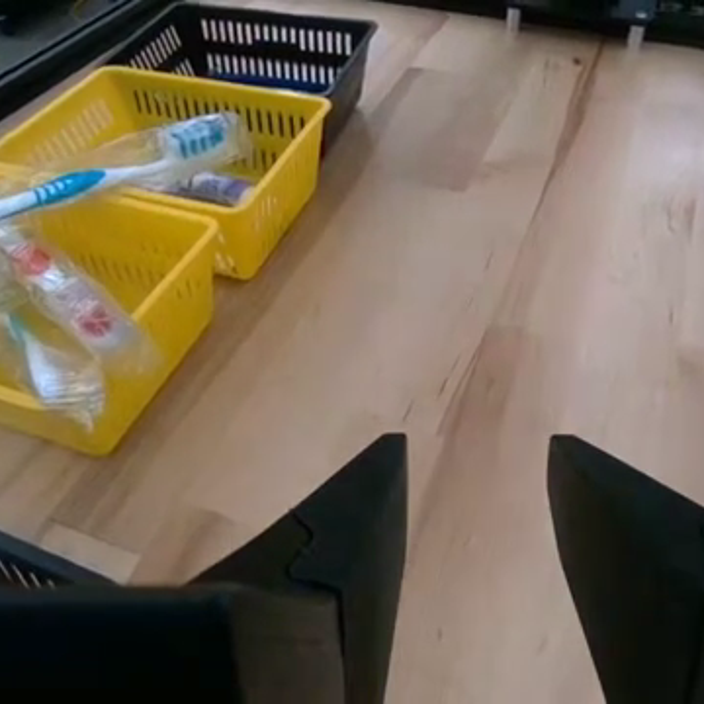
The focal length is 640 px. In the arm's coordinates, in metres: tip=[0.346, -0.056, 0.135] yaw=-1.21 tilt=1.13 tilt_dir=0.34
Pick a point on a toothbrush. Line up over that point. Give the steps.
Toothbrush: at (194, 135)
Spot straight below the gripper: below the image
Offset right in the image ≈ -0.131 m
Offset up in the image ≈ 0.260 m
Image right, in the arm's axes = (cos(yaw), sin(yaw)) = (cos(-1.21), sin(-1.21)) = (0.353, -0.936)
Image up, in the arm's axes = (-sin(yaw), cos(yaw)) = (0.936, 0.353)
Move = offset right × image right + offset up × image up = -0.131 × (0.353, -0.936) + 0.260 × (0.936, 0.353) = (0.197, 0.214) m
Target = tip + move = (0.346, -0.056) + (0.197, 0.214) = (0.543, 0.158) m
Length of the move = √(0.197² + 0.214²) = 0.291 m
Lined up before moving (within 0.02 m)? 0.291 ≥ 0.02, so no
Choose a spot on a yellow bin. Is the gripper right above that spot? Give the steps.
Yellow bin: at (126, 100)
Spot straight below the gripper: below the image
Offset right in the image ≈ -0.194 m
Offset up in the image ≈ 0.329 m
Image right, in the arm's axes = (cos(yaw), sin(yaw)) = (cos(-1.21), sin(-1.21)) = (0.353, -0.936)
Image up, in the arm's axes = (-sin(yaw), cos(yaw)) = (0.936, 0.353)
Move = offset right × image right + offset up × image up = -0.194 × (0.353, -0.936) + 0.329 × (0.936, 0.353) = (0.239, 0.298) m
Target = tip + move = (0.346, -0.056) + (0.239, 0.298) = (0.585, 0.242) m
Length of the move = √(0.239² + 0.298²) = 0.382 m
Lined up (within 0.02 m)? 0.382 ≥ 0.02, so no
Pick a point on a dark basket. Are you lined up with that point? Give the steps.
Dark basket: at (294, 51)
Spot straight below the gripper: below the image
Offset right in the image ≈ -0.101 m
Offset up in the image ≈ 0.420 m
Image right, in the arm's axes = (cos(yaw), sin(yaw)) = (cos(-1.21), sin(-1.21)) = (0.353, -0.936)
Image up, in the arm's axes = (-sin(yaw), cos(yaw)) = (0.936, 0.353)
Move = offset right × image right + offset up × image up = -0.101 × (0.353, -0.936) + 0.420 × (0.936, 0.353) = (0.357, 0.243) m
Target = tip + move = (0.346, -0.056) + (0.357, 0.243) = (0.703, 0.187) m
Length of the move = √(0.357² + 0.243²) = 0.432 m
Lined up (within 0.02 m)? 0.432 ≥ 0.02, so no
